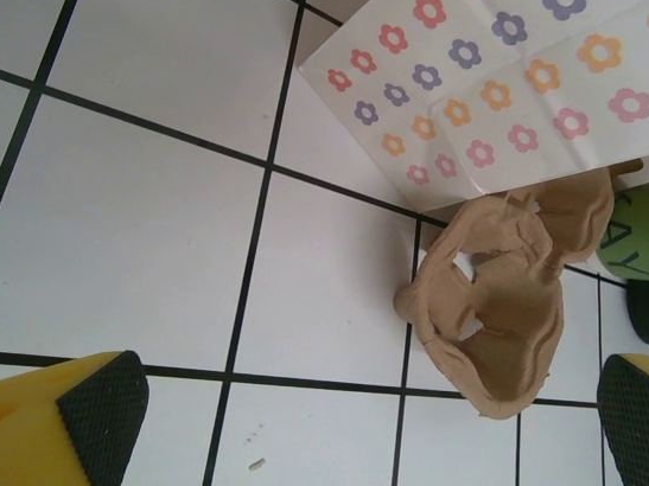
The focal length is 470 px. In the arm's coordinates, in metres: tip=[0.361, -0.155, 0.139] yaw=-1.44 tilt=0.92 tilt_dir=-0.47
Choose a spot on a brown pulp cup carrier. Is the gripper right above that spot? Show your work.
Brown pulp cup carrier: at (519, 245)
Where the gripper would land: (183, 348)
Error right in the picture ≈ 0.182 m
Error up in the picture ≈ 0.056 m
Picture right, in the arm's axes = (cos(yaw), sin(yaw)) = (cos(-1.44), sin(-1.44)) = (0.130, -0.991)
Picture up, in the arm's axes = (-sin(yaw), cos(yaw)) = (0.991, 0.130)
Move = error right × picture right + error up × picture up = 0.182 × (0.130, -0.991) + 0.056 × (0.991, 0.130) = (0.079, -0.173) m
New position = tip + move = (0.361, -0.155) + (0.079, -0.173) = (0.440, -0.328) m
Distance to move = √(0.079² + (-0.173)²) = 0.190 m
Lined up (within 0.02 m)? 0.190 ≥ 0.02, so no
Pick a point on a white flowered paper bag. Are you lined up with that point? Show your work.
White flowered paper bag: at (540, 48)
Where the gripper would land: (183, 348)
Error right in the picture ≈ 0.081 m
Error up in the picture ≈ 0.108 m
Picture right, in the arm's axes = (cos(yaw), sin(yaw)) = (cos(-1.44), sin(-1.44)) = (0.130, -0.991)
Picture up, in the arm's axes = (-sin(yaw), cos(yaw)) = (0.991, 0.130)
Move = error right × picture right + error up × picture up = 0.081 × (0.130, -0.991) + 0.108 × (0.991, 0.130) = (0.118, -0.066) m
New position = tip + move = (0.361, -0.155) + (0.118, -0.066) = (0.479, -0.221) m
Distance to move = √(0.118² + (-0.066)²) = 0.135 m
Lined up (within 0.02 m)? 0.135 ≥ 0.02, so no
